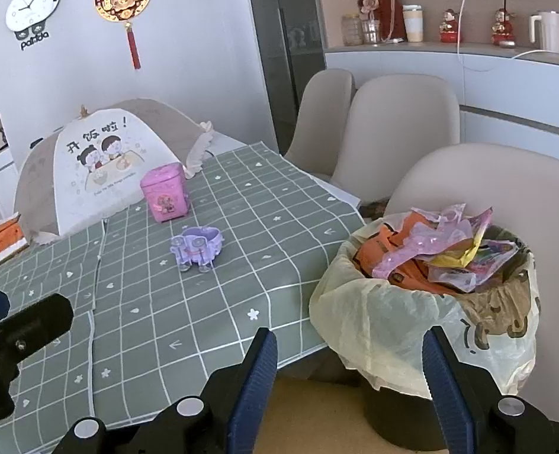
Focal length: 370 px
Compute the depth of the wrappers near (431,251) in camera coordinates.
34.4cm.
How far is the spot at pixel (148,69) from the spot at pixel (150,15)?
36.4cm.
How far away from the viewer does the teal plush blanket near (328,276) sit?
Not found.
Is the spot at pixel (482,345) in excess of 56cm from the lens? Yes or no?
No.
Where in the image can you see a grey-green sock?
No grey-green sock visible.
